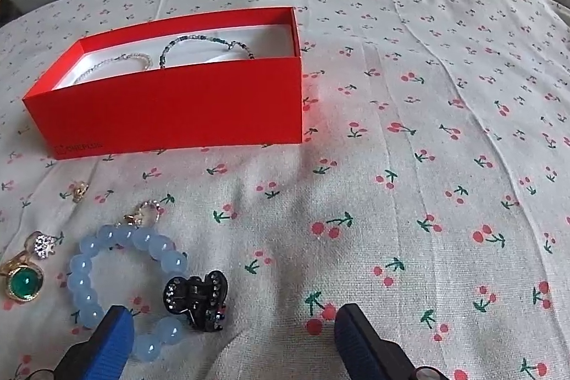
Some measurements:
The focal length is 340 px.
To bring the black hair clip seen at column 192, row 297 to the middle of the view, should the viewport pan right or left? left
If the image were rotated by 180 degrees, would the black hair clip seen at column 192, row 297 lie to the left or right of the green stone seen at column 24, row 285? left
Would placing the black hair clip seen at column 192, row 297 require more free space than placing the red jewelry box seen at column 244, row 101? no
